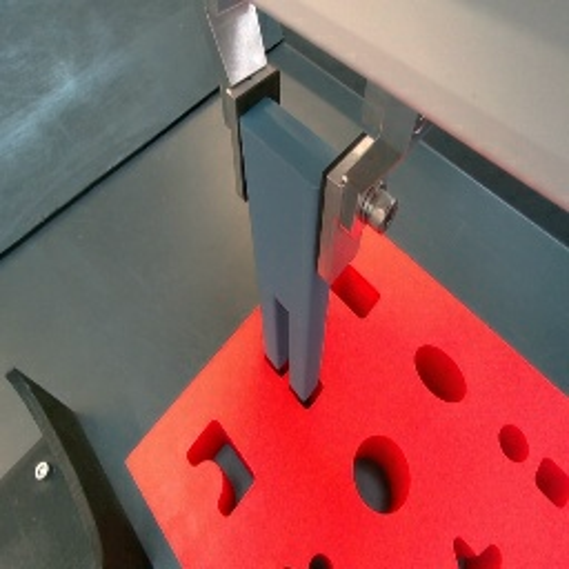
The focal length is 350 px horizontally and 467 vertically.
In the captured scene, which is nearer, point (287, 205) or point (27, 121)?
point (287, 205)

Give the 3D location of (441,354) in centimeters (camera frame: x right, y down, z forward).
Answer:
(11.8, 3.8, 25.0)

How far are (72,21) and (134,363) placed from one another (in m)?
0.294

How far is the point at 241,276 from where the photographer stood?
339mm

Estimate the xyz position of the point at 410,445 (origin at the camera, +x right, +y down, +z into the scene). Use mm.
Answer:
(85, 78, 222)

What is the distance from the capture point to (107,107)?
0.395m

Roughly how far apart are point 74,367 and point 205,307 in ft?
0.399

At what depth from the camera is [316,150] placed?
119 millimetres

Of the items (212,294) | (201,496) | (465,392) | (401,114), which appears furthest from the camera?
(212,294)

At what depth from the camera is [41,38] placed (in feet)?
1.194

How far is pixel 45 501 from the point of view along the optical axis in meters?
0.257

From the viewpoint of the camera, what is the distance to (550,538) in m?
0.199

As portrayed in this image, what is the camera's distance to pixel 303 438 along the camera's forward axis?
22.6cm

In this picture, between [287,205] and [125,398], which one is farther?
[125,398]

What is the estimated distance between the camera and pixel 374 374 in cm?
24.2

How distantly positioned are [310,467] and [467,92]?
0.194m

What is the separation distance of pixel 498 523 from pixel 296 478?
120mm

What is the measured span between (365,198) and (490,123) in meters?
0.044

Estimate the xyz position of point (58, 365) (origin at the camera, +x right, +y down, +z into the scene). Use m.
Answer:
(-0.197, 0.055, 0.308)

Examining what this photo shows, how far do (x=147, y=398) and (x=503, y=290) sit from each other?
330 millimetres

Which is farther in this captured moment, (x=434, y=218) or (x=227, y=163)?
(x=227, y=163)

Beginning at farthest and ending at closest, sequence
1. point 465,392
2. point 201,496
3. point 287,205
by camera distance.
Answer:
point 465,392
point 201,496
point 287,205

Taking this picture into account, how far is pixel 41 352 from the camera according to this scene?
31.4 centimetres
